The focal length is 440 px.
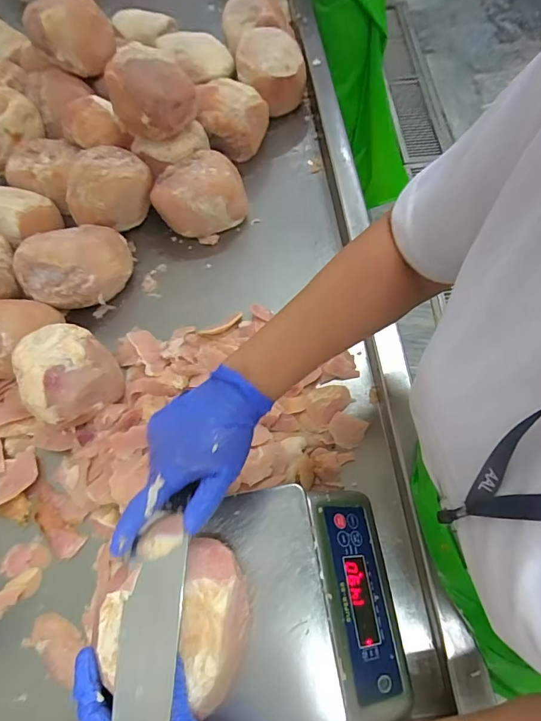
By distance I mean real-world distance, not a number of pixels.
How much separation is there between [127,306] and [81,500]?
0.306m

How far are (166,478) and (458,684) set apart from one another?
34.5 centimetres

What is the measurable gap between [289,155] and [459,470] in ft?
2.268

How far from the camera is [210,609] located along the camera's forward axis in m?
0.322

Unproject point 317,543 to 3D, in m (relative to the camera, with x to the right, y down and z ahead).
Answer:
(0.047, 0.182, 0.408)

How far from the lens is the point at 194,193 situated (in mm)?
689

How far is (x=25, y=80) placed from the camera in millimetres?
901

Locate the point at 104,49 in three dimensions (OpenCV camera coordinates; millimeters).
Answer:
(-283, -527, 858)

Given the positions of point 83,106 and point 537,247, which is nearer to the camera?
point 537,247

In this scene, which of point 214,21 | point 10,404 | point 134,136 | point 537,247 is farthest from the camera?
point 214,21

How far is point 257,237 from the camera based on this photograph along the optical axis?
73.9 cm

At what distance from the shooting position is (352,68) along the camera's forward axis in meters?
1.225

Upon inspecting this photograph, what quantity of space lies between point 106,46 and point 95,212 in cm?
34.2

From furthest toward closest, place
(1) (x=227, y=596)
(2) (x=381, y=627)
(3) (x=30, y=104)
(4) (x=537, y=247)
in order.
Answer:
(3) (x=30, y=104)
(2) (x=381, y=627)
(1) (x=227, y=596)
(4) (x=537, y=247)

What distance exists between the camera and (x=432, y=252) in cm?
35.5

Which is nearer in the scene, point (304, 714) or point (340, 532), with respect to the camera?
point (304, 714)

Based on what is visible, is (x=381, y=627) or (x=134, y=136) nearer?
(x=381, y=627)

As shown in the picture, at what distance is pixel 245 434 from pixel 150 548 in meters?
0.115

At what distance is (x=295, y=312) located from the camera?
1.325 ft

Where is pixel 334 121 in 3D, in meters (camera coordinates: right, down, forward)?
(0.111, -0.388, 0.786)

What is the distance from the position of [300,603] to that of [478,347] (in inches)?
10.87

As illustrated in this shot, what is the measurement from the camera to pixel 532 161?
0.792 feet

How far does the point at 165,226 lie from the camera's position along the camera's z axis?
30.53 inches
